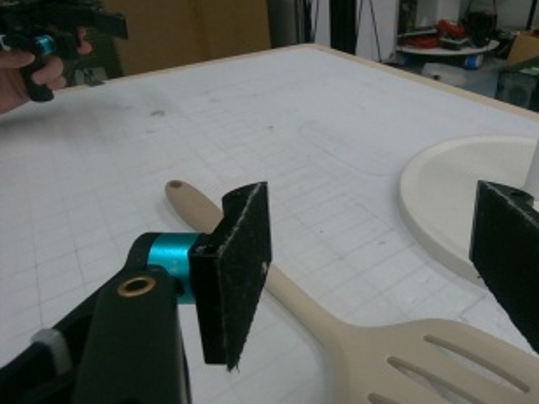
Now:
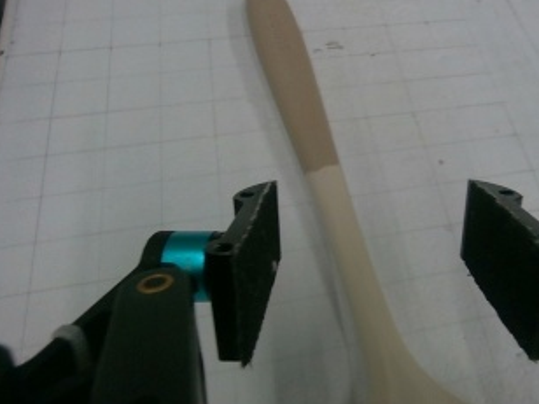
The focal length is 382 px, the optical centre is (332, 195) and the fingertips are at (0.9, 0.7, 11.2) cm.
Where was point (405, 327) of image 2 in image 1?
[341, 316]
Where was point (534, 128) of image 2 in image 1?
[366, 198]
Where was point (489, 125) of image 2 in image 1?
[340, 205]
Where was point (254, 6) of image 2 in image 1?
[173, 194]
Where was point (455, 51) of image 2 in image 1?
[306, 180]
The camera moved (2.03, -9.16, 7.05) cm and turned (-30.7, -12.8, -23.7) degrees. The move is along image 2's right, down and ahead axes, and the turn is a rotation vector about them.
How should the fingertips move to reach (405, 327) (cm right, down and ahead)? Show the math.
Same point in image 1: (341, 316)
Lens distortion: small
Without the rotation = (341, 316) rotated by (30.7, 12.8, 23.7) degrees = (419, 123)
Disparity in y = 123 - 327 = -204 px
Pixels from centre = 123 - 195 = -72 px
Depth = (focal length * move down - pixels from centre * move ahead) / disparity = (382 * (-9.16) - (-72) * 7.05) / (-204) = (-3499.12 - (-507.6)) / (-204) = -2991.52 / (-204) = 14.7 cm
Right of the camera = (x - centre x) * depth / focal length = (405 - 332) * 14.7 / 382 = 2.8 cm
Down from the camera = (y - centre y) * depth / focal length = (327 - 195) * 14.7 / 382 = 5.1 cm
Offset = (right, down, depth) - fingertips = (2.8, 5.1, 14.7) - (0.9, 0.7, 11.2) = (1.9, 4.4, 3.5) cm
Between the fingers? no
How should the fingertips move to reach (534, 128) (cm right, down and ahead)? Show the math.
Same point in image 1: (366, 198)
Lens distortion: small
Without the rotation = (366, 198) rotated by (30.7, 12.8, 23.7) degrees = (510, 11)
Disparity in y = 11 - 128 = -117 px
Pixels from centre = 11 - 195 = -184 px
Depth = (focal length * move down - pixels from centre * move ahead) / disparity = (382 * (-9.16) - (-184) * 7.05) / (-117) = (-3499.12 - (-1297.2)) / (-117) = -2201.92 / (-117) = 18.8 cm
Right of the camera ~ 10.1 cm
Down from the camera ~ -3.3 cm
Offset = (right, down, depth) - fingertips = (10.1, -3.3, 18.8) - (0.9, 0.7, 11.2) = (9.2, -4.0, 7.6) cm
Between the fingers? no
